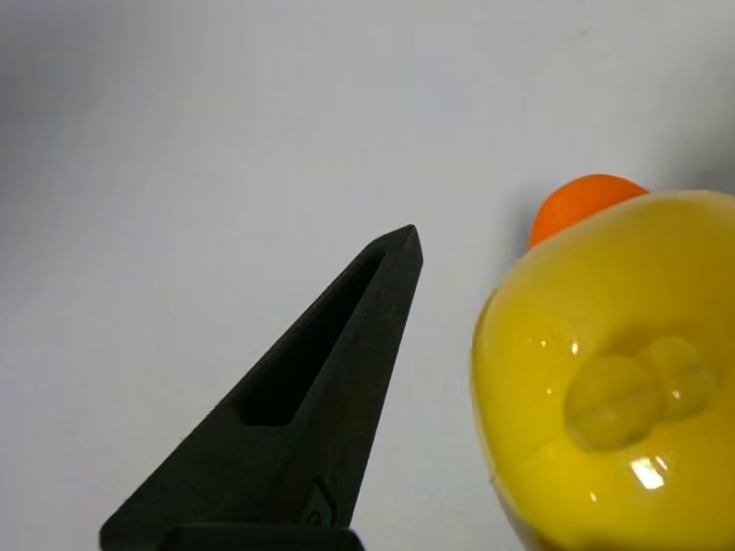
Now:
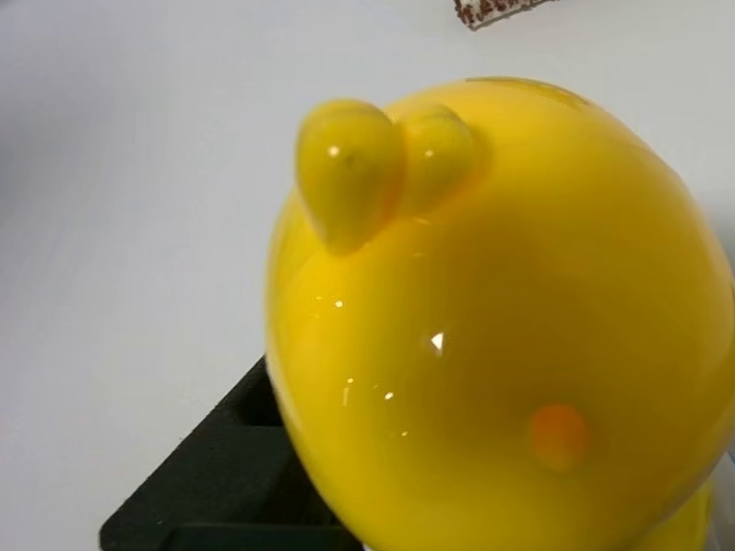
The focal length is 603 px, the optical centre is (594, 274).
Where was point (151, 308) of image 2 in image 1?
[248, 206]
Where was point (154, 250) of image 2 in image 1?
[241, 145]
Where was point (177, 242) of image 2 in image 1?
[262, 139]
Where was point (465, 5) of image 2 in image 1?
out of view
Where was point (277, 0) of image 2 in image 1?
out of view
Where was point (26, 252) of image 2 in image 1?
[121, 141]
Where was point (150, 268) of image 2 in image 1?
[240, 165]
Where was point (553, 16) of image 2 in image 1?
out of view
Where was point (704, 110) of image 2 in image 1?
out of view
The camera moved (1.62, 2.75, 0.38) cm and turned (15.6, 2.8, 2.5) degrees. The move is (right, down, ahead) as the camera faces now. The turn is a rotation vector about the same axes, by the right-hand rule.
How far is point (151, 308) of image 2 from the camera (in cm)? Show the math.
Match in image 1: (248, 206)
Lens distortion: small
Without the rotation = (248, 206) rotated by (-15.6, -2.8, -2.5) degrees = (205, 388)
Disparity in y = 388 − 308 = 80 px
Pixels from centre = 388 − 274 = 114 px
Depth = (focal length × move down − pixels from centre × move ahead) ÷ disparity = (603 × 2.75 − 114 × 0.38) ÷ 80 = (1658.25 − 43.32) ÷ 80 = 1614.93 ÷ 80 = 20.2 cm
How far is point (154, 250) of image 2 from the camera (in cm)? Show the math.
Match in image 1: (241, 145)
Lens distortion: small
Without the rotation = (241, 145) rotated by (-15.6, -2.8, -2.5) degrees = (205, 326)
Disparity in y = 326 − 250 = 76 px
Pixels from centre = 326 − 274 = 52 px
Depth = (focal length × move down − pixels from centre × move ahead) ÷ disparity = (603 × 2.75 − 52 × 0.38) ÷ 76 = (1658.25 − 19.76) ÷ 76 = 1638.49 ÷ 76 = 21.6 cm
